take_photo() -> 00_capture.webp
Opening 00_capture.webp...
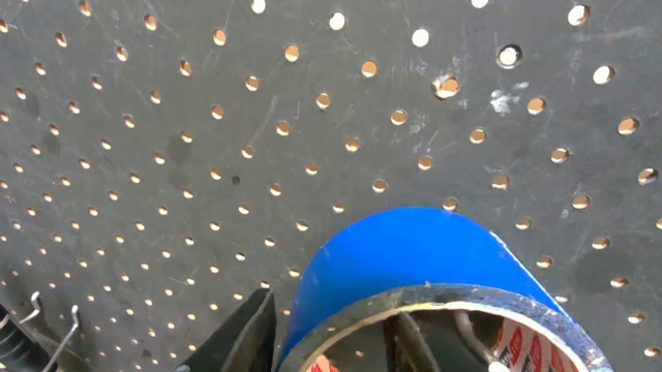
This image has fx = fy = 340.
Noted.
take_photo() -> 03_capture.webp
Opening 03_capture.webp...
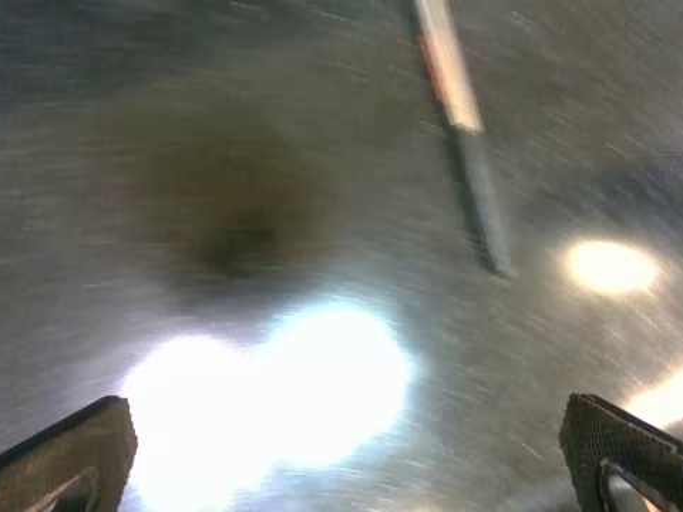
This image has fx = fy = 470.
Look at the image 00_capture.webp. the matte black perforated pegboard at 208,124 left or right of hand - Left.
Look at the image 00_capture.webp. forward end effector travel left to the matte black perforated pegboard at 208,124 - 56 millimeters.
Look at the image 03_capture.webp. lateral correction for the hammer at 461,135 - Right.
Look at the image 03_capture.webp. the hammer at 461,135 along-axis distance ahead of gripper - 170 millimeters.
